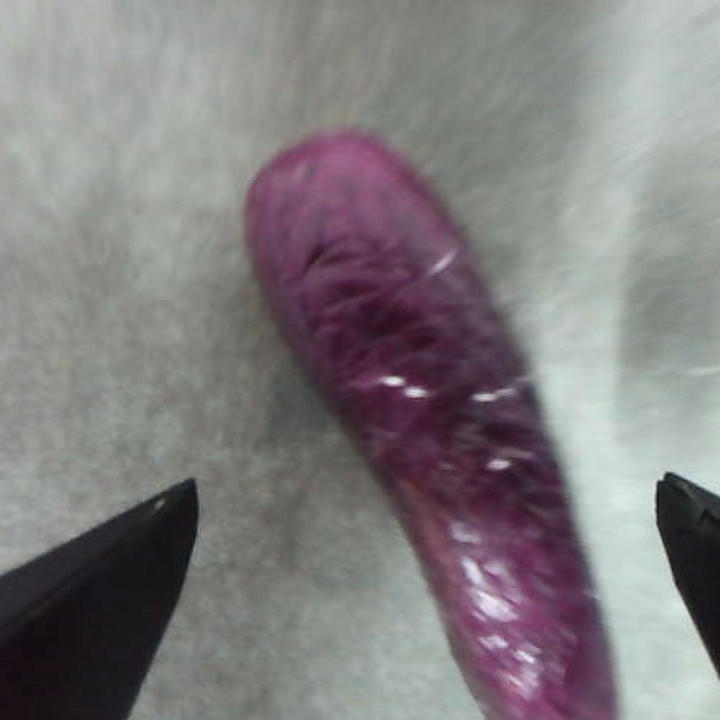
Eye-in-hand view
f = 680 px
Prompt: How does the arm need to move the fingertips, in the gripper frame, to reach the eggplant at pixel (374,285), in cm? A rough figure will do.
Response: 1 centimetre left, 4 centimetres up and 0 centimetres back

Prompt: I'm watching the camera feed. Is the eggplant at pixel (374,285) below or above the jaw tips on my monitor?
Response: above

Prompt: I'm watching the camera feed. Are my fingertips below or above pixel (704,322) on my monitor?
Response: below

